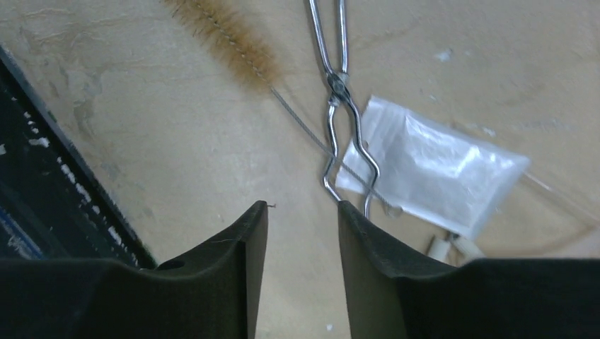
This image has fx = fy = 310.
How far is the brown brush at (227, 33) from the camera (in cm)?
16.5
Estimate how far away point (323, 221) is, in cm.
20.7
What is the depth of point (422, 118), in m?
0.18
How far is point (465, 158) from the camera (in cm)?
18.1
